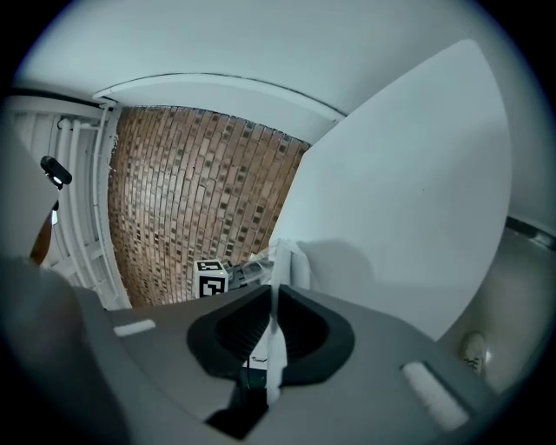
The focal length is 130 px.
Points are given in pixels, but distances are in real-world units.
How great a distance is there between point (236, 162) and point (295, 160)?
0.375m

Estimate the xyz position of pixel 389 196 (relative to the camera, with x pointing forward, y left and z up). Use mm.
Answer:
(118, -125, 26)

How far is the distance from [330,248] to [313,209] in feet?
0.487

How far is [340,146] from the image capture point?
28.5 cm

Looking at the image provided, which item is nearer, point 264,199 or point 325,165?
point 325,165

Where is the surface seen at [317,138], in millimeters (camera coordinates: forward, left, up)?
(620, -218, 438)

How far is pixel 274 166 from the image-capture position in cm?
79.0

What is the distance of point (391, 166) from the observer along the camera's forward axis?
0.402 feet

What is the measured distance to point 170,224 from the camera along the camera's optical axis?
878 mm

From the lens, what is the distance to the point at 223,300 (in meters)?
0.076

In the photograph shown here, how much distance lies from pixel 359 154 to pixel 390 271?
0.199 m

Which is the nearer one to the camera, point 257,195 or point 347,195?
point 347,195

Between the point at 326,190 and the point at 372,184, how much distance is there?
14.2 centimetres

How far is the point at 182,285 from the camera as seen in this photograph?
1.071 meters

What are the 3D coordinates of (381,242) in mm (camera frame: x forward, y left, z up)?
(113, -109, -23)

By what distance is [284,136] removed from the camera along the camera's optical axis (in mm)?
737

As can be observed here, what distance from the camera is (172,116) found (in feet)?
2.084

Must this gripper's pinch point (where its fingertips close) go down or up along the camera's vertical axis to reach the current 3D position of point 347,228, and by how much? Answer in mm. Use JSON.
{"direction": "up", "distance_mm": 42}

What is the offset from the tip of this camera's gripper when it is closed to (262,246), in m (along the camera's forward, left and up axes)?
(0.845, 0.097, -0.140)

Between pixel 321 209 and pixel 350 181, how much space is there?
96 mm

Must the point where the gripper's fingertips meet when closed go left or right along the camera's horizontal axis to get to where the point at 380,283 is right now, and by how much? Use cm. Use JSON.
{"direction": "right", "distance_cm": 10.4}

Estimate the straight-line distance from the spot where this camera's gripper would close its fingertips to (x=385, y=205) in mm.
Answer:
147

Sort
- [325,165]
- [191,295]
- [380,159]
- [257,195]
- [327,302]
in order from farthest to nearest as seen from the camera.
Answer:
[191,295]
[257,195]
[325,165]
[380,159]
[327,302]

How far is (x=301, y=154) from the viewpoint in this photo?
77.3 cm

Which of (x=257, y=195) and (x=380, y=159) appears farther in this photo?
(x=257, y=195)

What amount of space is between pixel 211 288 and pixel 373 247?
0.280 metres

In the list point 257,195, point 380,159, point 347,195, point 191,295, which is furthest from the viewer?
point 191,295
